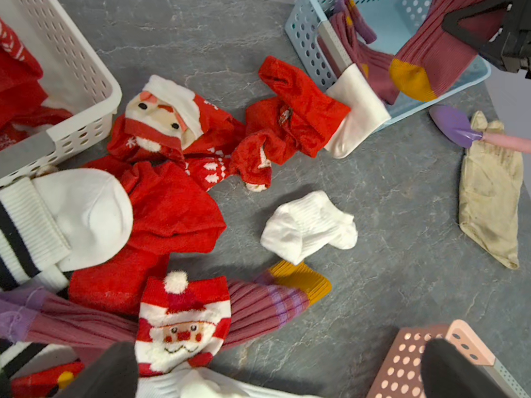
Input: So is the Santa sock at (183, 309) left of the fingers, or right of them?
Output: left
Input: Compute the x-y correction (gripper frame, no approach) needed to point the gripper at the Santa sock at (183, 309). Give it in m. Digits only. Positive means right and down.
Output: (-0.079, 0.142)
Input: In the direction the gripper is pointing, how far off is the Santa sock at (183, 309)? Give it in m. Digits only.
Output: 0.146
